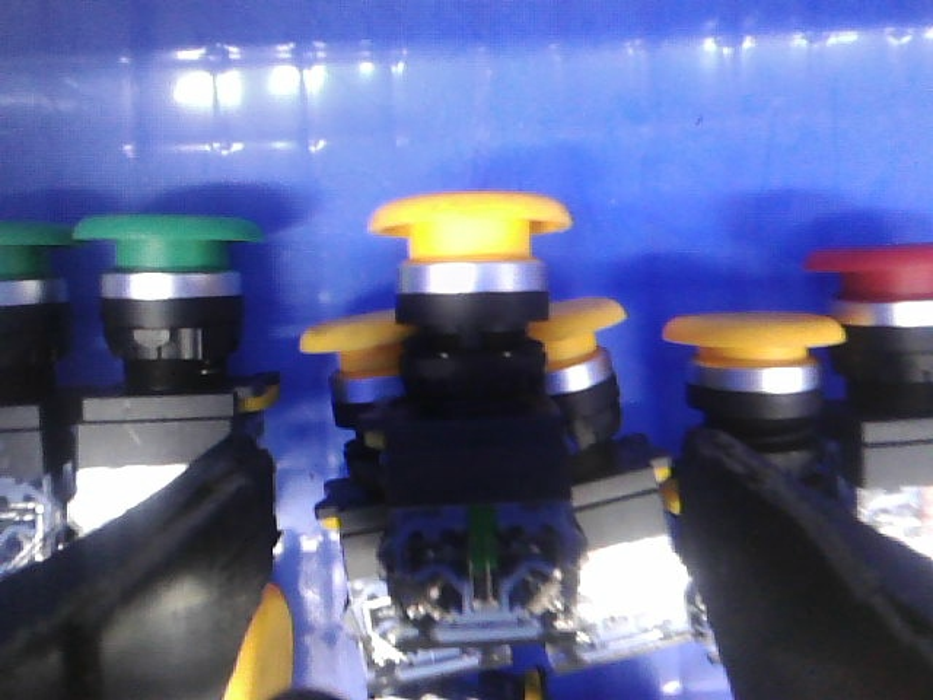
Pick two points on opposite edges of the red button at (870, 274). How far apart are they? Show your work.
True span ≈ 1.2 cm
Opposite edges: (868, 248), (872, 300)
Span in the image = √((872 − 868)² + (300 − 248)²) = 52 px
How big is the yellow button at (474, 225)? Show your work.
True span ≈ 3.8 cm
Opposite edges: (369, 228), (570, 224)
Span in the image = √((570 − 369)² + (228 − 224)²) = 201 px
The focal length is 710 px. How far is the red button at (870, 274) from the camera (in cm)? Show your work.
Depth = focal length × true span / span in the image = 710 × 1.2 / 52 = 16.4 cm
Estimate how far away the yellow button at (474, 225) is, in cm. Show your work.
Depth = focal length × true span / span in the image = 710 × 3.8 / 201 = 13.4 cm
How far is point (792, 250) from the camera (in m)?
0.186
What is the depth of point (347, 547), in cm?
15.7
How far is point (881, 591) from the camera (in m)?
0.068
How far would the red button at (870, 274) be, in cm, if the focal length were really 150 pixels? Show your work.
Depth = focal length × true span / span in the image = 150 × 1.2 / 52 = 3.5 cm
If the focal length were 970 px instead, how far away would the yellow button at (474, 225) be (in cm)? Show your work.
Depth = focal length × true span / span in the image = 970 × 3.8 / 201 = 18.3 cm
